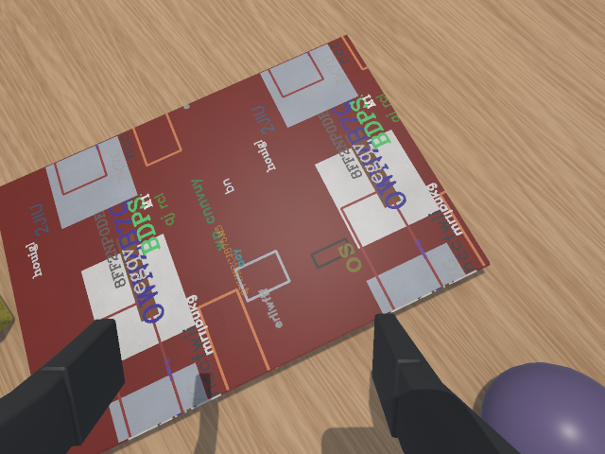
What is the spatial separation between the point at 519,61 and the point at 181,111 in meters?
0.225

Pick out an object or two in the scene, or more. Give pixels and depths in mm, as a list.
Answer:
- ball (546, 410): 130 mm
- book (232, 235): 197 mm

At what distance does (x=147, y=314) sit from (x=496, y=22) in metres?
0.294

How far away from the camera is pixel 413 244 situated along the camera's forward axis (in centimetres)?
18.8

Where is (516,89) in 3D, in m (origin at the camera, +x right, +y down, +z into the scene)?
(0.139, -0.089, 0.221)

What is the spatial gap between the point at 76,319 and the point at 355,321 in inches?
6.10

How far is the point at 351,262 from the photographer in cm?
18.8

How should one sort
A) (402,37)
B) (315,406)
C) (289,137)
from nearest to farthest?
(315,406)
(289,137)
(402,37)

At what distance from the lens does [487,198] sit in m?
0.204

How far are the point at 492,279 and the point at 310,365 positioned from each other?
112 millimetres

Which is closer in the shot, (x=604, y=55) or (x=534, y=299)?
(x=534, y=299)

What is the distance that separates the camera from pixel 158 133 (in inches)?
8.57

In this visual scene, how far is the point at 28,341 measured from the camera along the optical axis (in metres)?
0.189

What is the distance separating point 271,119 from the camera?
0.704 feet

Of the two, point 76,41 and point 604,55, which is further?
point 76,41

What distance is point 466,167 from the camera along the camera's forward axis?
21.0cm

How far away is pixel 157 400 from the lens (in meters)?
0.176

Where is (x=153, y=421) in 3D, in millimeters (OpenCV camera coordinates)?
(-76, 99, 174)
